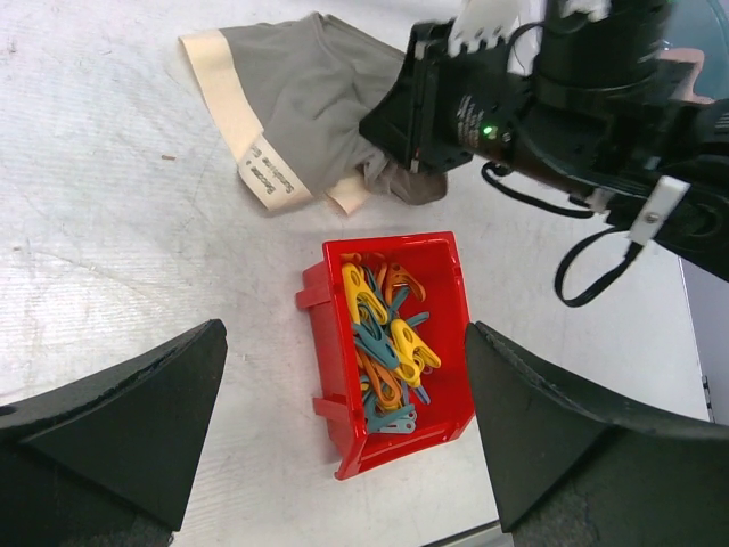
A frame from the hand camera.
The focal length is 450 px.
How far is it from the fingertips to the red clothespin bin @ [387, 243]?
20.3 cm.
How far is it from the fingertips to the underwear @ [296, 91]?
33.1 cm.
